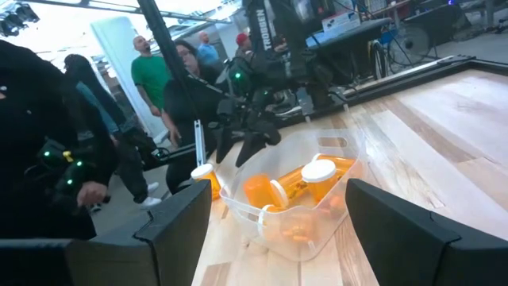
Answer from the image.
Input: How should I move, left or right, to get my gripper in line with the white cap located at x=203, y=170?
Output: For the white cap located at x=203, y=170, it's left.
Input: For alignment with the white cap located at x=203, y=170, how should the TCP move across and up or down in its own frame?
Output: You'd move 11.4cm left and 16.8cm down.
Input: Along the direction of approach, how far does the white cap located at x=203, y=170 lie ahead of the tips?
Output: 36.2cm more.
